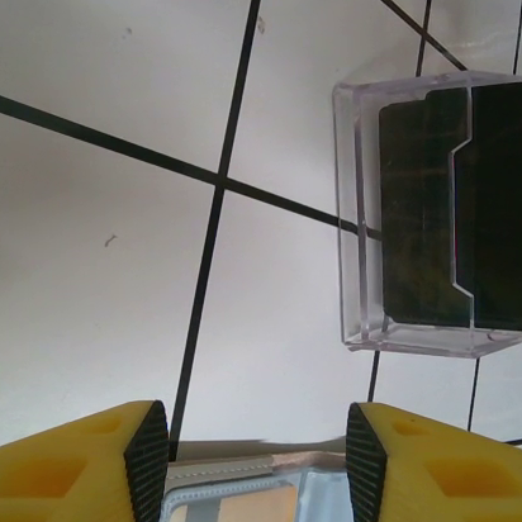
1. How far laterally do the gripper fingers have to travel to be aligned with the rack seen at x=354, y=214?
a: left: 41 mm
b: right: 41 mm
b
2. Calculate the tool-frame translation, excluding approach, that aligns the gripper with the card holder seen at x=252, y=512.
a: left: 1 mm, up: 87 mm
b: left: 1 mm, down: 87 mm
b
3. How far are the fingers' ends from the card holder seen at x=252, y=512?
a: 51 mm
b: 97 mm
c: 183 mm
b
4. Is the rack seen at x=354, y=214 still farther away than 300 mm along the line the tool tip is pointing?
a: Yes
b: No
b
